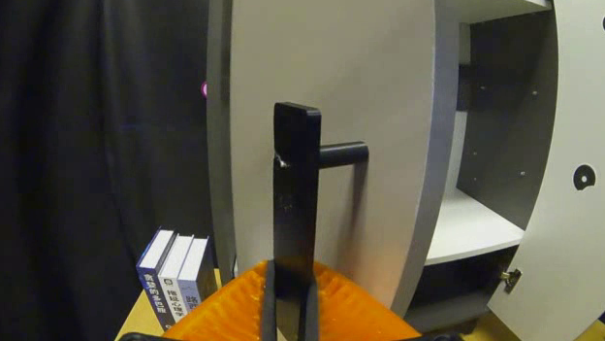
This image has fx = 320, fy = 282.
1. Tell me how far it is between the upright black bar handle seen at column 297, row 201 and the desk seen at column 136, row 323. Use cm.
roughly 68.0 cm
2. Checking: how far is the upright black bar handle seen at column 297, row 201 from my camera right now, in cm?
roughly 10.8 cm
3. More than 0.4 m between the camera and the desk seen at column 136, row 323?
yes
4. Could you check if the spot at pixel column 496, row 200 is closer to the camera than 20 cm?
no
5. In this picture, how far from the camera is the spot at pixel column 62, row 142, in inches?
roughly 20.2 in
